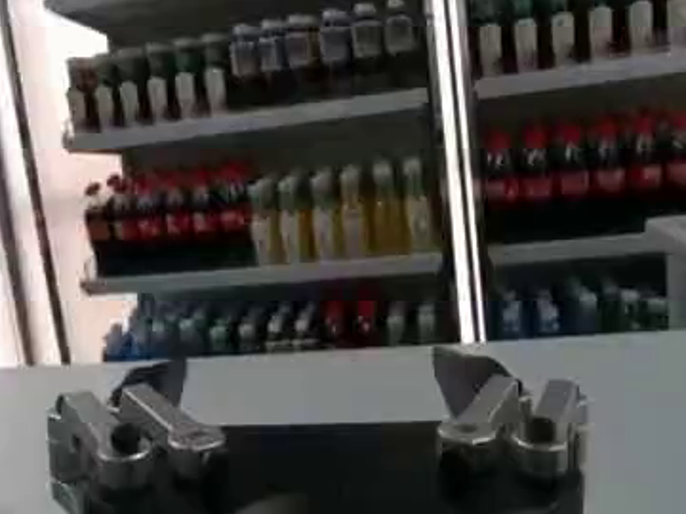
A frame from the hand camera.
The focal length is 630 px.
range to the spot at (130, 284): 152 centimeters
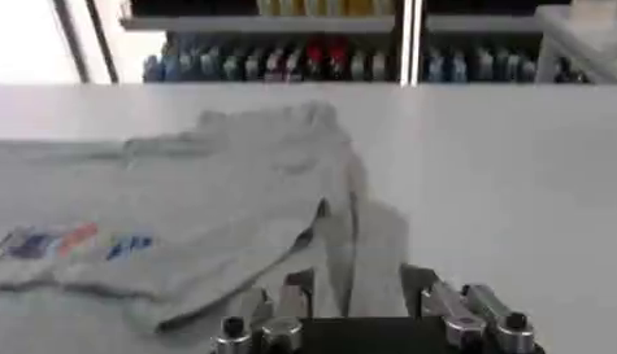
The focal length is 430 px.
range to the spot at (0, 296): 34 centimeters
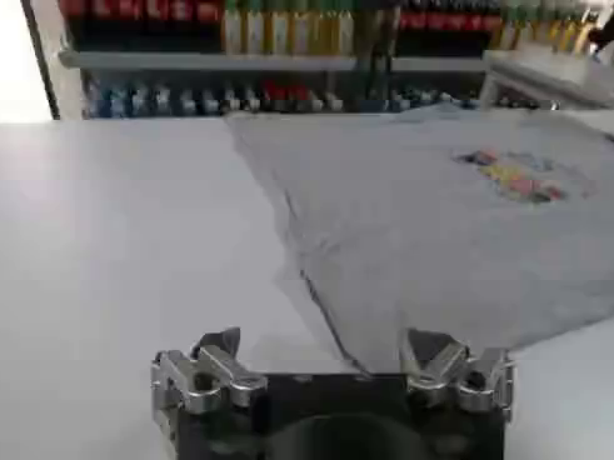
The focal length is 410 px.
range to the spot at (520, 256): 36 centimeters
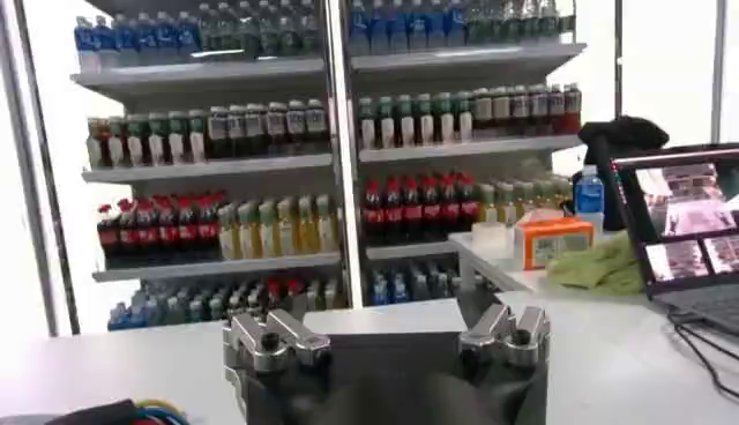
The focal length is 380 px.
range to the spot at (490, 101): 143 centimeters
